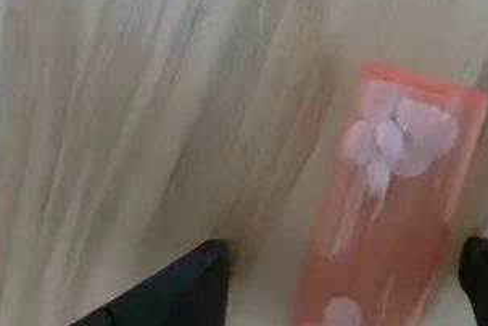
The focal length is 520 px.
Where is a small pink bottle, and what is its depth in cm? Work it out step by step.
Position in the image: (416, 120)
Endpoints: (315, 235), (436, 270)
Size in pixels = sqrt((436 - 315)^2 + (270 - 235)^2) = 126 px
Actual size ≈ 2.4 cm
Distance = focal length * actual size / size in pixels = 520 * 2.4 / 126 = 9.9 cm
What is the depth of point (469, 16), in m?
0.089
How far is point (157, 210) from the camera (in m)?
0.101
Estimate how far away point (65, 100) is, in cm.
9.6
